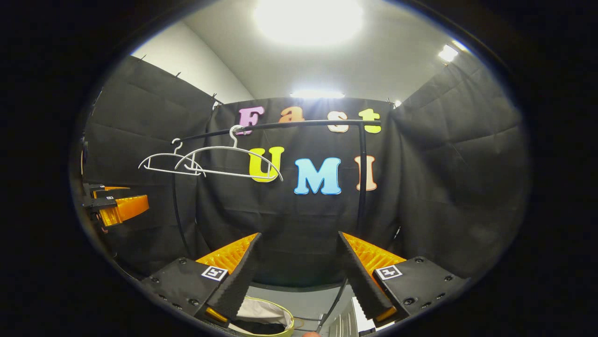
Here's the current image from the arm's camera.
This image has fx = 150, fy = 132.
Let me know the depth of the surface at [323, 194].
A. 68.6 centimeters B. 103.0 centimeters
B

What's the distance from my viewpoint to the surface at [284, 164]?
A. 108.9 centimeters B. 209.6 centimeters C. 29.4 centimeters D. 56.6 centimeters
A

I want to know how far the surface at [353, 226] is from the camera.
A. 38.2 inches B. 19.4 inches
A

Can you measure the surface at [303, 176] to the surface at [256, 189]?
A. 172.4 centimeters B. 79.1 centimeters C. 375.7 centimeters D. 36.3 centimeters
D

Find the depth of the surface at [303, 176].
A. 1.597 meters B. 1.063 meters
B

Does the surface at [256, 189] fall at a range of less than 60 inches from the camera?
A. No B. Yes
B

